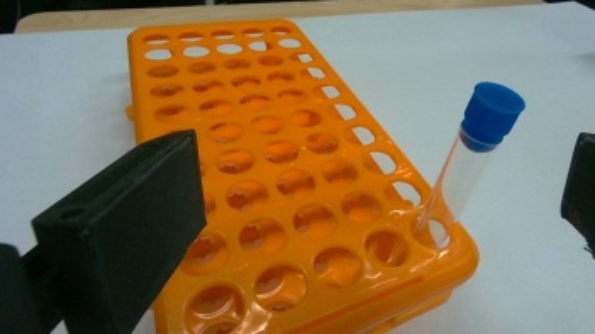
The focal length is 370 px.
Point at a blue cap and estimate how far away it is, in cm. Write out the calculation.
Position in the image: (495, 105)
Opposite edges: (476, 139), (505, 87)
Span in the image = sqrt((505 - 476)^2 + (139 - 87)^2) = 60 px
Actual span: about 1.9 cm
Depth = focal length * actual span / span in the image = 370 * 1.9 / 60 = 11.7 cm
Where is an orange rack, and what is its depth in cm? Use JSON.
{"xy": [309, 261], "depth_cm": 14.1}
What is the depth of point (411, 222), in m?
0.163
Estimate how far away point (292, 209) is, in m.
0.159
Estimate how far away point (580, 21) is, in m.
0.575
